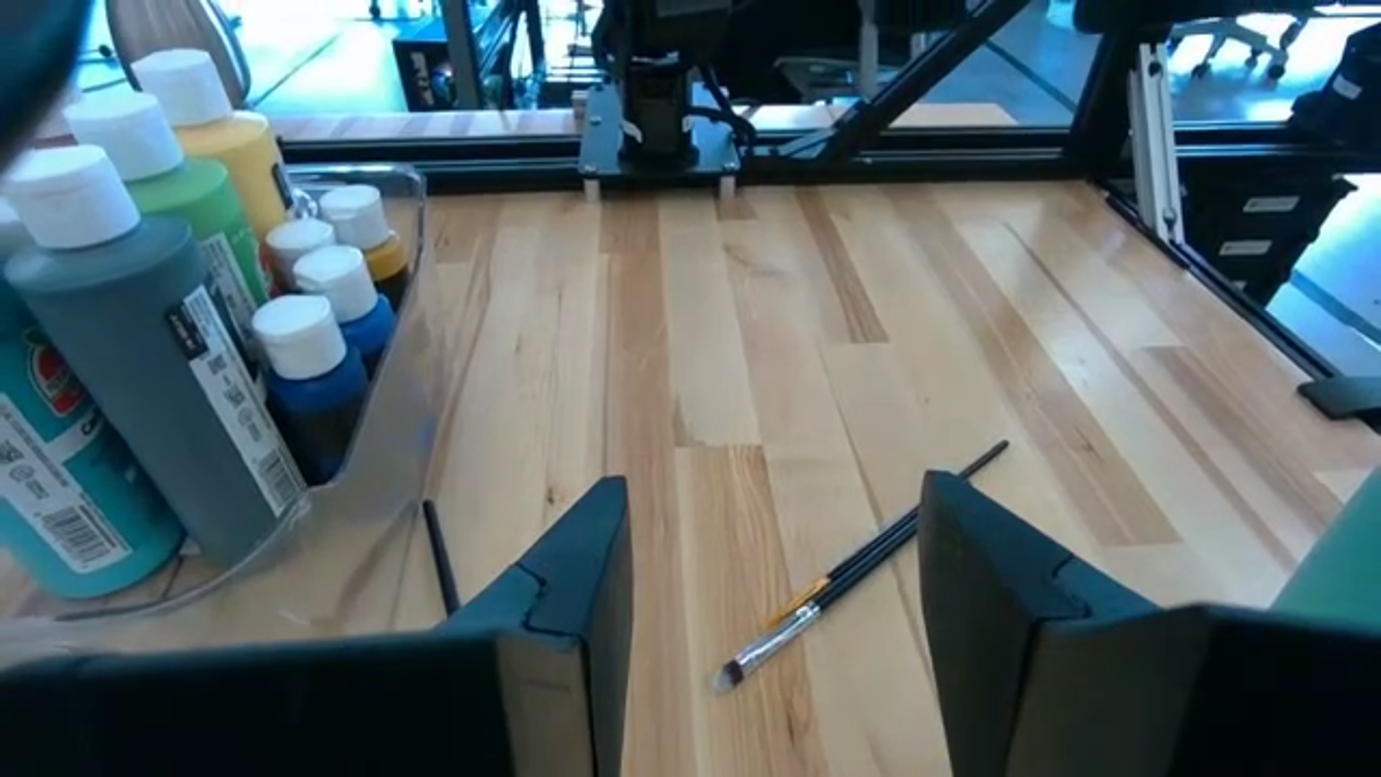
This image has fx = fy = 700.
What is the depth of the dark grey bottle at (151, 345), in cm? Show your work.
Physical size ≈ 4.8 cm
Edges: (89, 390), (211, 303)
Size in pixels = √((211 − 89)² + (390 − 303)²) = 150 px
Depth = focal length × physical size / size in pixels = 700 × 4.8 / 150 = 22.4 cm
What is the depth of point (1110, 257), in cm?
48.6
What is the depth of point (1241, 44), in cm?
320.3
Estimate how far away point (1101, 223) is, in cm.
52.4
